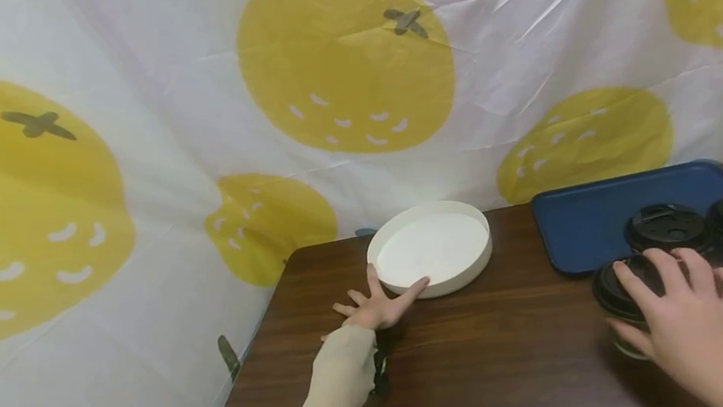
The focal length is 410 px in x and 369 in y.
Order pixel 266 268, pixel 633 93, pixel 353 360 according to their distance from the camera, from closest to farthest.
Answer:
pixel 353 360 < pixel 633 93 < pixel 266 268

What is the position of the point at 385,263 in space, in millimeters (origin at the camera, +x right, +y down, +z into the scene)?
(41, 113, 705)

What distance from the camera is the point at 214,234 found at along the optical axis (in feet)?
2.37

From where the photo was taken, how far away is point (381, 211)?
2.642ft

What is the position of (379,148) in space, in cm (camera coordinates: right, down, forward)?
(3.1, -10.3, 69.1)

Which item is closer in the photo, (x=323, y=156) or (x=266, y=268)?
(x=323, y=156)

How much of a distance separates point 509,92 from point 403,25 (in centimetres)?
18.9

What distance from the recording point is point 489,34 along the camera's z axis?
529 mm

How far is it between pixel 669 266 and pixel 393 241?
440 mm

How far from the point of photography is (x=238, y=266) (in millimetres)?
757

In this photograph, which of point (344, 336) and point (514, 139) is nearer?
point (344, 336)

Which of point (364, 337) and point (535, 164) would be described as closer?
point (364, 337)

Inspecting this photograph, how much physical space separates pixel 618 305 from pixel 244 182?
1.975 ft

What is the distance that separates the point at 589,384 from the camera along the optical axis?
45.9 cm

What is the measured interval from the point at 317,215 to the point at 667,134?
638 millimetres

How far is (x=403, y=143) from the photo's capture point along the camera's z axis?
0.67 m

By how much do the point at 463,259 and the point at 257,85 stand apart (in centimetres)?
44.6

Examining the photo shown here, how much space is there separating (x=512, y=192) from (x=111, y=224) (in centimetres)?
62.8

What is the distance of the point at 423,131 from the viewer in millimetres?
648

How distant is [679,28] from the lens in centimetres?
53.4

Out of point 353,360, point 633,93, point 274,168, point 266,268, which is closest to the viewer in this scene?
point 353,360

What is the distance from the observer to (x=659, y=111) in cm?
61.5

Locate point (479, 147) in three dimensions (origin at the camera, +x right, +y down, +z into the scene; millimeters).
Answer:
(196, -102, 663)
